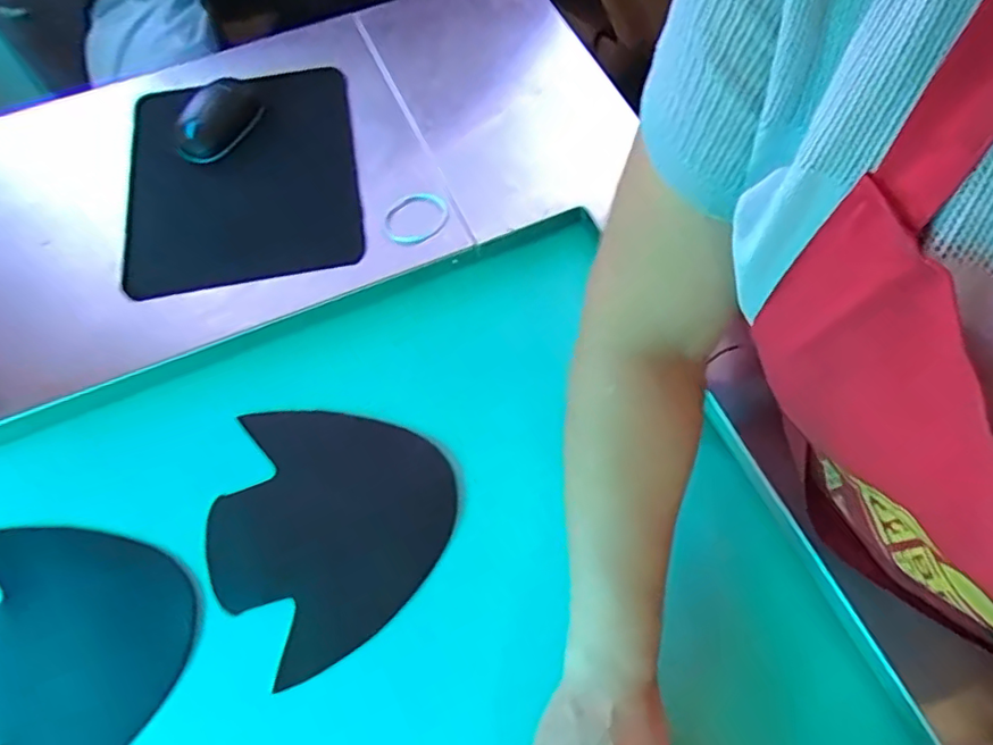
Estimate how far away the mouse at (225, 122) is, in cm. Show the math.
Edges: (248, 85), (180, 156)
Actual size ~ 9.2 cm
Size in pixels = sqrt((248 - 180)**2 + (156 - 85)**2) = 98 px
Focal length ~ 640 px
Depth = focal length * actual size / size in pixels = 640 * 9.2 / 98 = 60.1 cm
